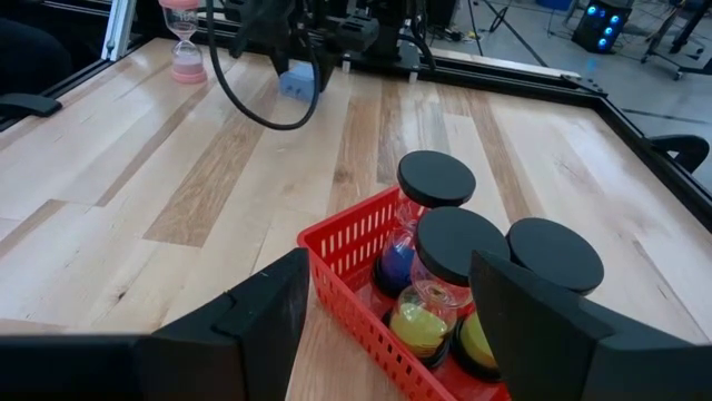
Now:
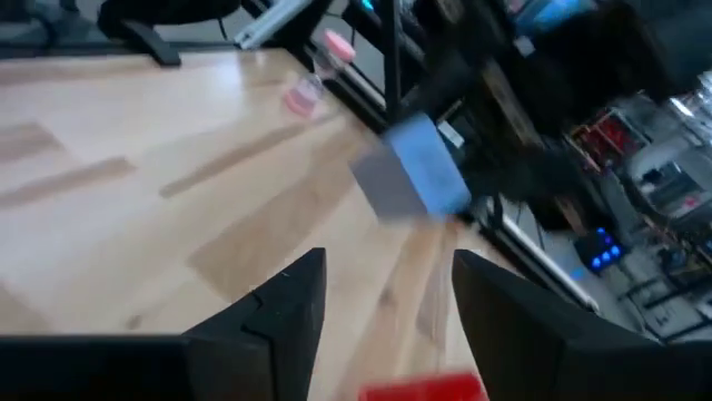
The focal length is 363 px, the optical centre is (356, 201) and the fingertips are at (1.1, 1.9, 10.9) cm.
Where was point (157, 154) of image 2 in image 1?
[79, 181]
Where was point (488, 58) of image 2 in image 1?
out of view
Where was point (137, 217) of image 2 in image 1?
[86, 231]
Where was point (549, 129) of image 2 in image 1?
out of view
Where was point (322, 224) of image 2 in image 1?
[254, 153]
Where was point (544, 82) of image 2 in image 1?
out of view
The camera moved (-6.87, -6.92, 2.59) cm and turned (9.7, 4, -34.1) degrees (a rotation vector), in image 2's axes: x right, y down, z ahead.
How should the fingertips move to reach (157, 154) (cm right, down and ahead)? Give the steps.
Same point in image 1: (79, 181)
Lens distortion: small
Corrected for the turn = (79, 181) rotated by (-9.7, -4, 34.1) degrees = (92, 77)
Parallax in y = 77 - 154 = -77 px
Pixels from centre = 77 - 201 = -124 px
Depth = (focal length * move down - pixels from centre * move ahead) / parallax = (363 * (-6.92) - (-124) * 2.59) / (-77) = (-2511.96 - (-321.16)) / (-77) = -2190.8 / (-77) = 28.5 cm
Right of the camera = (x - centre x) * depth / focal length = (157 - 356) * 28.5 / 363 = -15.6 cm
Down from the camera = (y - centre y) * depth / focal length = (154 - 201) * 28.5 / 363 = -3.7 cm
Offset = (right, down, depth) - fingertips = (-15.6, -3.7, 28.5) - (1.1, 1.9, 10.9) = (-16.7, -5.6, 17.6) cm
Between the fingers? no
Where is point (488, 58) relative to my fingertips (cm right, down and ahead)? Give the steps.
Same point in image 1: out of view, so can't triangulate
Depth: about 18.7 cm
Right of the camera = (x - centre x) * depth / focal length = (488 - 356) * 18.7 / 363 = 6.8 cm
Down from the camera = (y - centre y) * depth / focal length = (58 - 201) * 18.7 / 363 = -7.4 cm
Offset = (right, down, depth) - fingertips = (6.8, -7.4, 18.7) - (1.1, 1.9, 10.9) = (5.7, -9.3, 7.8) cm
Between the fingers? no
